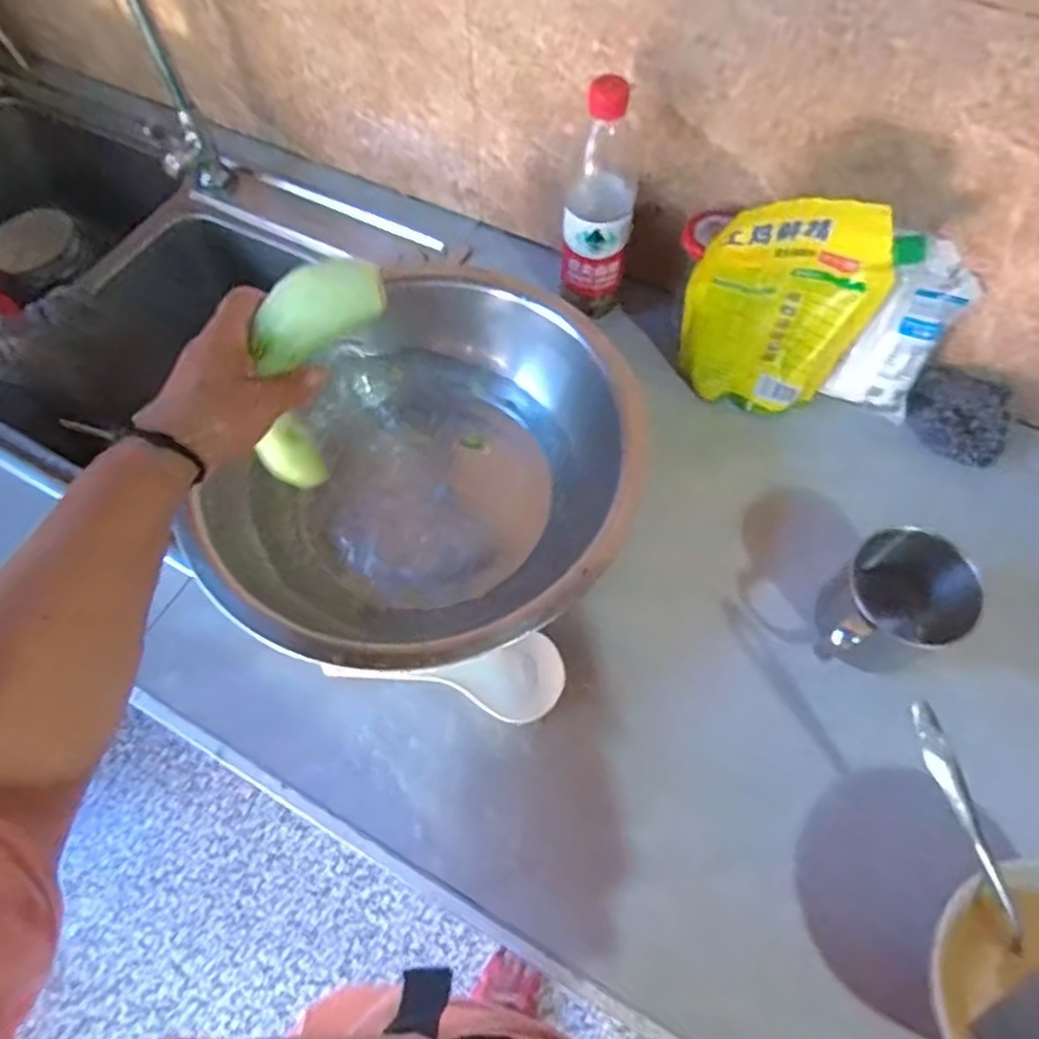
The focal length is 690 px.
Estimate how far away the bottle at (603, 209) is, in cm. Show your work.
Edge pixels: (626, 80), (578, 308)
Physical size ≈ 21.1 cm
Size in pixels = √((626 - 578)² + (308 - 80)²) = 233 px
Distance = focal length · physical size / size in pixels = 690 · 21.1 / 233 = 62.5 cm
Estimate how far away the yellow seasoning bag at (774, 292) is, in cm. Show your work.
Edge pixels: (684, 287), (893, 286)
Physical size ≈ 17.4 cm
Size in pixels = √((893 - 684)² + (287 - 286)²) = 209 px
Distance = focal length · physical size / size in pixels = 690 · 17.4 / 209 = 57.4 cm
